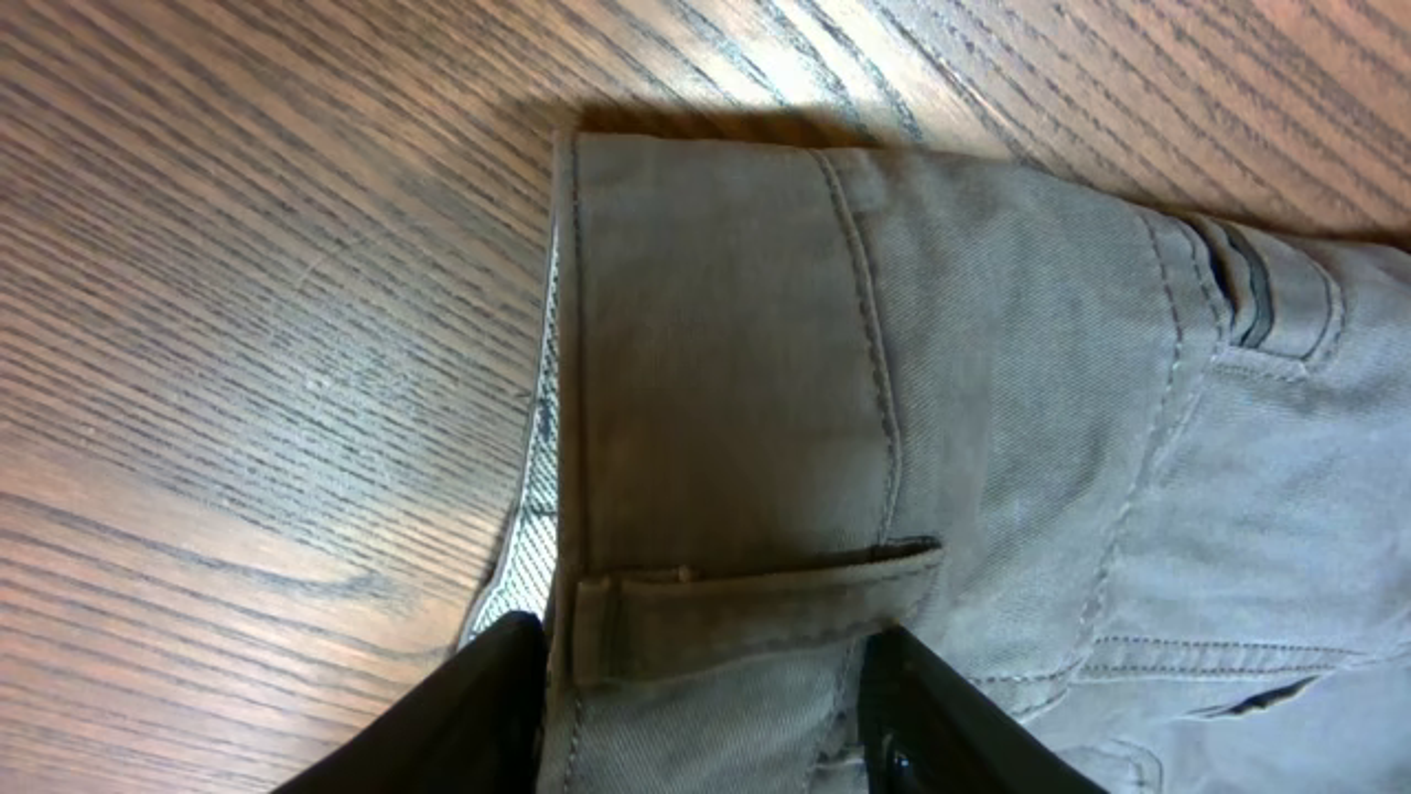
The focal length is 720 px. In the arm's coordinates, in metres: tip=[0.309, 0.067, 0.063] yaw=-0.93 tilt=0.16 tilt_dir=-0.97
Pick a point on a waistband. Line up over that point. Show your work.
Waistband: pixel (728, 422)
Spot straight below the gripper: (701, 652)
Error right in the image ≈ 0.004 m
Error up in the image ≈ 0.032 m
Image right, in the arm's axes = (cos(yaw), sin(yaw)) = (cos(-0.93), sin(-0.93)) = (0.598, -0.802)
Image up, in the arm's axes = (-sin(yaw), cos(yaw)) = (0.802, 0.598)
Move = error right * image right + error up * image up = 0.004 * (0.598, -0.802) + 0.032 * (0.802, 0.598) = (0.028, 0.016) m
New position = tip + move = (0.309, 0.067) + (0.028, 0.016) = (0.337, 0.083) m
Distance to move = sqrt(0.028^2 + 0.016^2) = 0.032 m
Lined up before the move (within 0.02 m)? 0.032 >= 0.02, so no
